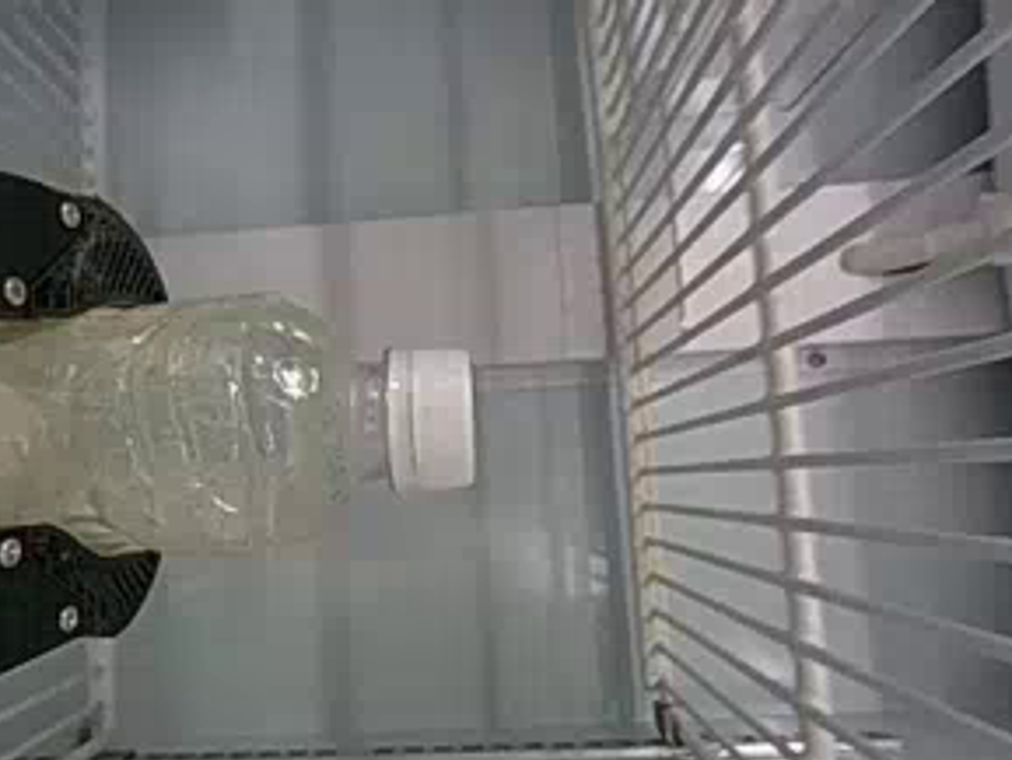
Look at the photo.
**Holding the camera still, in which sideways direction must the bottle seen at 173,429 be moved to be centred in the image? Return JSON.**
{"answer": "right"}

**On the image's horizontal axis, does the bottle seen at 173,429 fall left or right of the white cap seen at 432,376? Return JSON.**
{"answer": "left"}

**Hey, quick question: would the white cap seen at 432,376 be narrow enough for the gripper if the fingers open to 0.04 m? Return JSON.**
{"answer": true}

